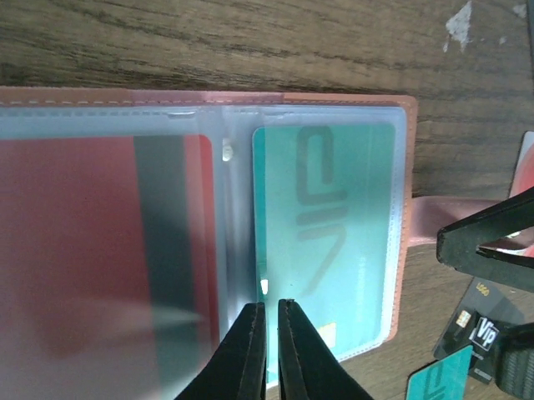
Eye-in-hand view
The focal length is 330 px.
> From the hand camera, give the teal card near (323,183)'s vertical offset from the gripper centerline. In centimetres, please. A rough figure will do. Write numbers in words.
up: three centimetres
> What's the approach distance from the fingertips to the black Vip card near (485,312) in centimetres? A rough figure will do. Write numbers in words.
eight centimetres
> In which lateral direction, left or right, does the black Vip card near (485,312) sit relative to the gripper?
right
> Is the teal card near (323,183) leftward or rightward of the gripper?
right
